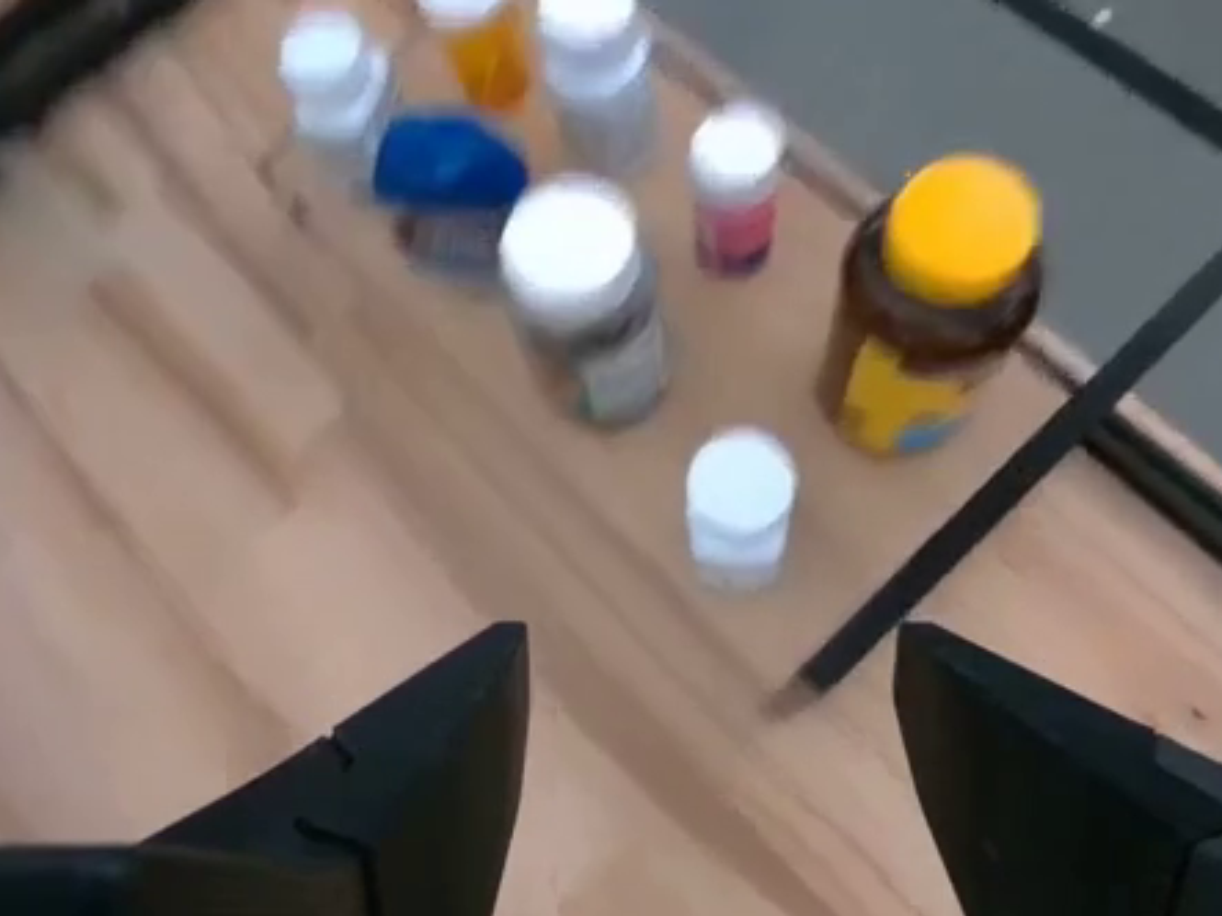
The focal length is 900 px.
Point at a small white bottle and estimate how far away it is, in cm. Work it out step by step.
Pixel: (743, 509)
Edges: (685, 507), (793, 507)
Apparent size = 793 − 685 = 108 px
Physical size ≈ 3.9 cm
Depth = focal length × physical size / apparent size = 900 × 3.9 / 108 = 32.5 cm
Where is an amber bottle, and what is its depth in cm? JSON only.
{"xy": [933, 313], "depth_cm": 31.0}
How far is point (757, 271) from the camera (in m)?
0.448
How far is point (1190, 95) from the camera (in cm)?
145.6
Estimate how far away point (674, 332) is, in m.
0.445
